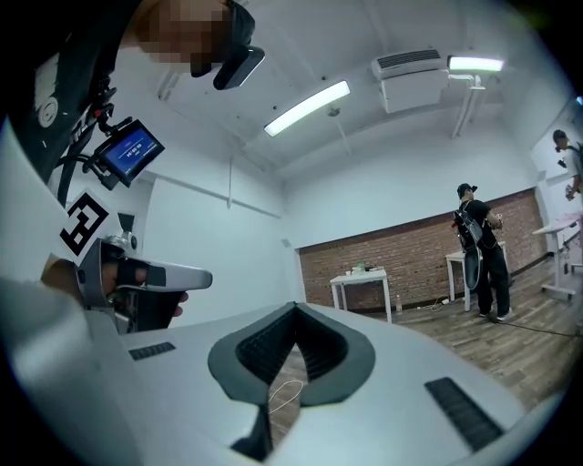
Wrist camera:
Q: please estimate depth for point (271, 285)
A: The camera is 234.1 cm from point (271, 285).
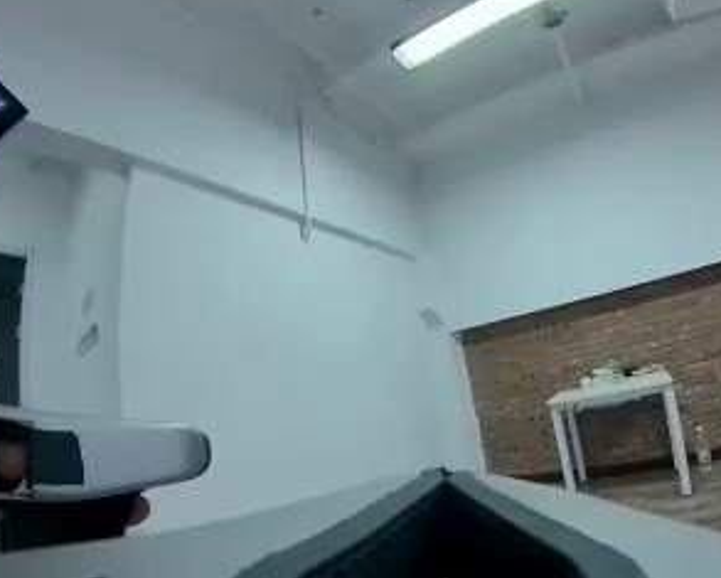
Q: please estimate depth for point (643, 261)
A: The camera is 222.3 cm from point (643, 261).
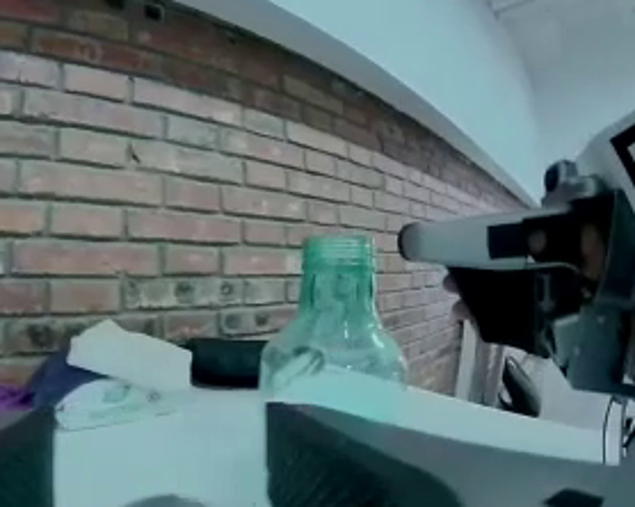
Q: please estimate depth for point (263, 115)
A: The camera is 72.5 cm from point (263, 115).
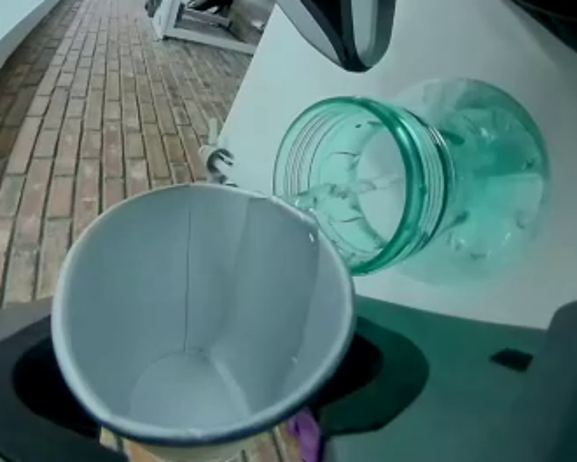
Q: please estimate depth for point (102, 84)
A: The camera is 66.6 cm from point (102, 84).
